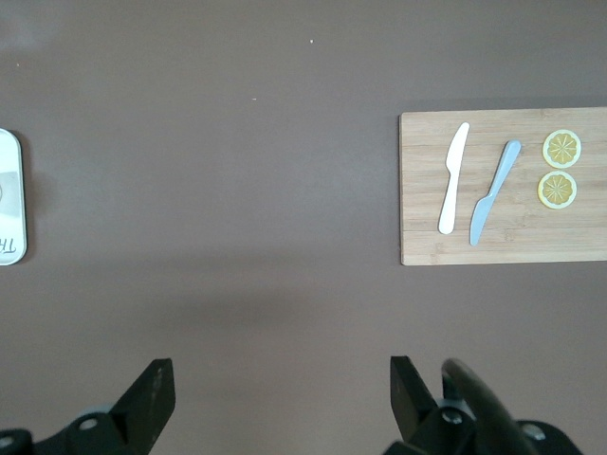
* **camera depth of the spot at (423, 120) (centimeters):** 56.3
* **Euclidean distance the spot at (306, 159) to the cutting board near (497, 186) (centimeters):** 30.1
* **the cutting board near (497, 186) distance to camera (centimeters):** 57.0
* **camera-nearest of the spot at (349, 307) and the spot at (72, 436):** spot at (72, 436)
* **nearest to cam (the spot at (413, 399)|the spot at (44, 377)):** spot at (413, 399)
